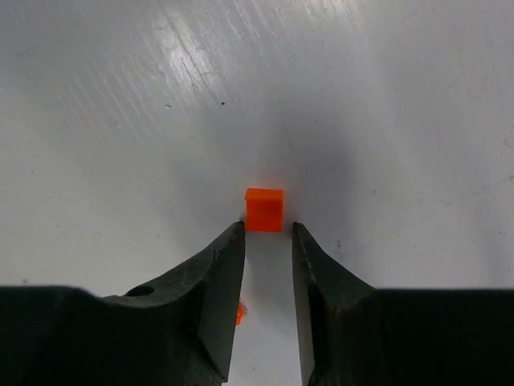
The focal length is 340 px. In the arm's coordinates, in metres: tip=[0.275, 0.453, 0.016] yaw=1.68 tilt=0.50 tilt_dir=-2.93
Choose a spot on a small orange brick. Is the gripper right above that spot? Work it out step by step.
Small orange brick: pixel (264, 210)
Going straight down, the gripper lands at: (267, 230)
Offset right in the image ~ -0.001 m
Offset up in the image ~ 0.012 m
Image right, in the arm's axes = (cos(yaw), sin(yaw)) = (cos(1.68), sin(1.68)) = (-0.109, 0.994)
Image up, in the arm's axes = (-sin(yaw), cos(yaw)) = (-0.994, -0.109)
Move = offset right * image right + offset up * image up = -0.001 * (-0.109, 0.994) + 0.012 * (-0.994, -0.109) = (-0.012, -0.002) m
Goal = tip + move = (0.275, 0.453) + (-0.012, -0.002) = (0.263, 0.451) m
Length of the move = sqrt((-0.012)**2 + (-0.002)**2) = 0.012 m
Lined up (within 0.02 m)? 0.012 < 0.02, so yes
